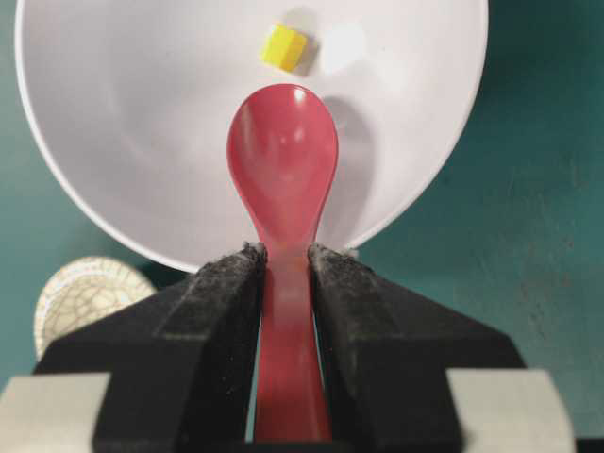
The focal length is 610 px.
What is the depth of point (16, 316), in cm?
29.3
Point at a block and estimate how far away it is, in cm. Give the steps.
Pixel: (284, 47)
Opposite edges: (276, 65), (292, 29)
Size in the image = √((292 - 276)² + (65 - 29)²) = 39 px
Physical size ≈ 1.4 cm
Depth = focal length · physical size / size in the image = 610 · 1.4 / 39 = 21.9 cm
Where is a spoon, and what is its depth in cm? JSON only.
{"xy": [283, 170], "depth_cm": 19.1}
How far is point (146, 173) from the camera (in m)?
0.23
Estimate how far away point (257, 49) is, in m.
0.24
